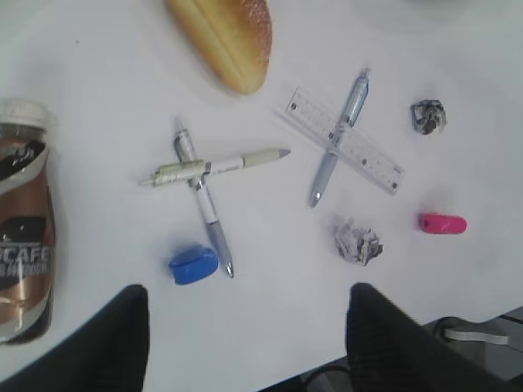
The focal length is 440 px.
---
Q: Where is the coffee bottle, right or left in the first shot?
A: Left.
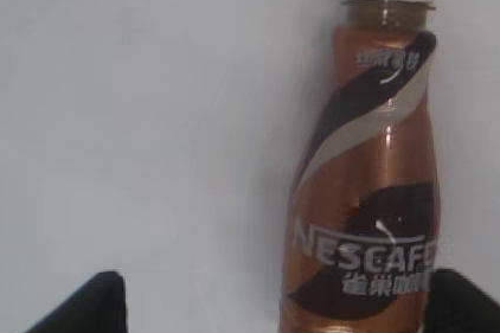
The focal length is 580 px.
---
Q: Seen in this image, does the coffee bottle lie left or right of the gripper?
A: Right.
